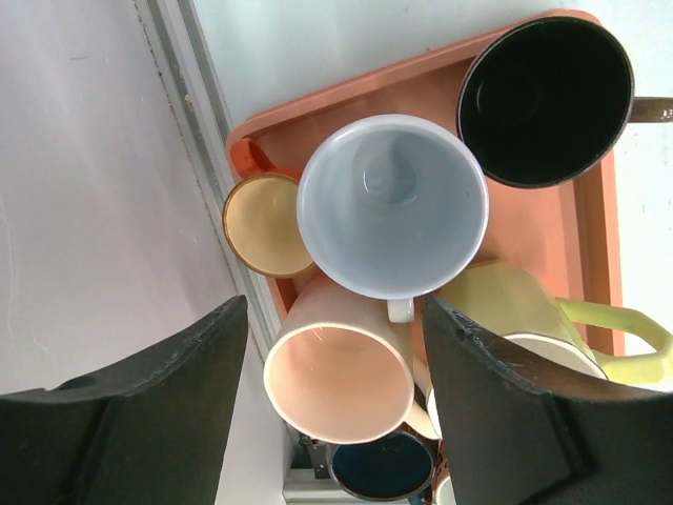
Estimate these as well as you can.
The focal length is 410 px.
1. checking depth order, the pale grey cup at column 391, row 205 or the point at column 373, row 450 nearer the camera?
pale grey cup at column 391, row 205
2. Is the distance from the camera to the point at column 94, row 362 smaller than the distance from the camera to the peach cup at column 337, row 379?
Yes
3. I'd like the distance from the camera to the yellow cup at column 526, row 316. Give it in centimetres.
20
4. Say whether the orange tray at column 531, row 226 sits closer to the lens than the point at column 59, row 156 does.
No
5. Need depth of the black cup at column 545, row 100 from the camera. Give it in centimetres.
23
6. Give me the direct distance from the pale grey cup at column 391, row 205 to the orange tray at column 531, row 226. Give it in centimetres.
10
